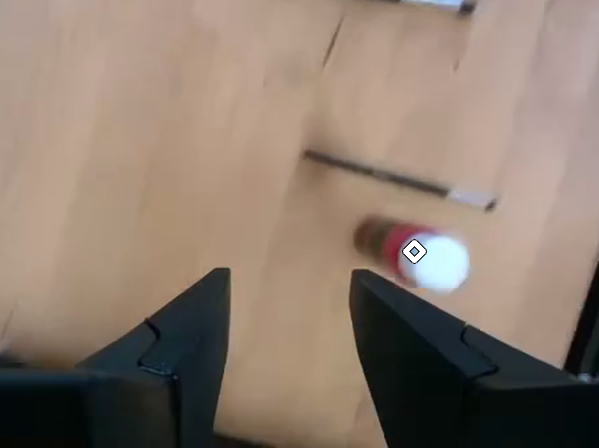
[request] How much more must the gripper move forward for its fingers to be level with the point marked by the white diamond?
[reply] 3.8 inches
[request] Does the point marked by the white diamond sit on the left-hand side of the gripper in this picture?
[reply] no
